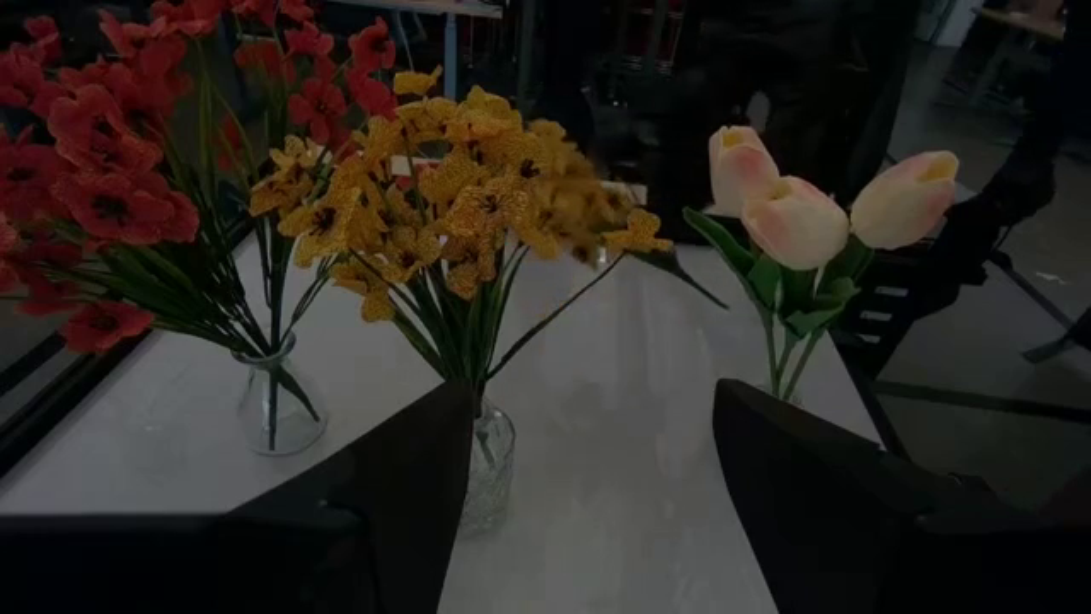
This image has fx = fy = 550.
**Question:** I'm curious how wide the peach tulip at <907, 196> is.
**Answer:** 2.9 cm

**Question:** the depth at the peach tulip at <907, 196>?
**Answer:** 21.9 cm

